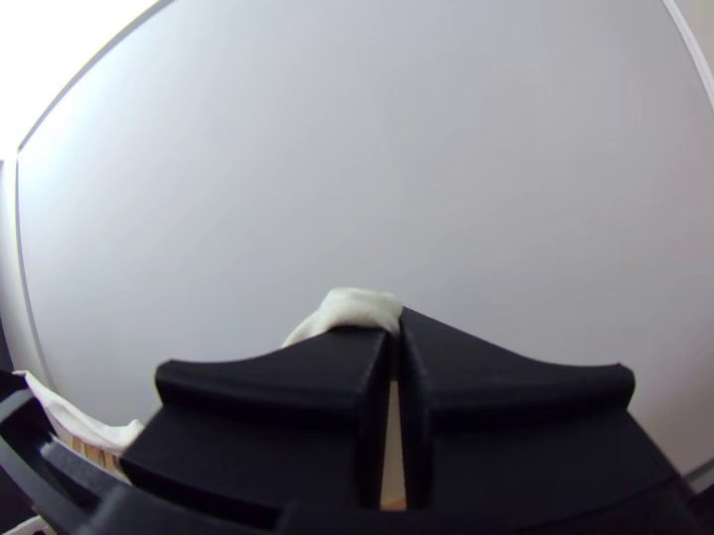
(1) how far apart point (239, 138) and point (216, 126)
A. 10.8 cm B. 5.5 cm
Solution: B
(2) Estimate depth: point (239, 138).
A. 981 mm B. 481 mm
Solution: B
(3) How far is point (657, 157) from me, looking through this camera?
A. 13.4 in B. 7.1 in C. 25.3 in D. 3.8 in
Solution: A
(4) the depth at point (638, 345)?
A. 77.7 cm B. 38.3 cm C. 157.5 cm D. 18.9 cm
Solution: B
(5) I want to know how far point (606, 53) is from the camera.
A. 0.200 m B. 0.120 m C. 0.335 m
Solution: C
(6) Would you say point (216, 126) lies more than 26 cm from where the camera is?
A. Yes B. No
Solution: A
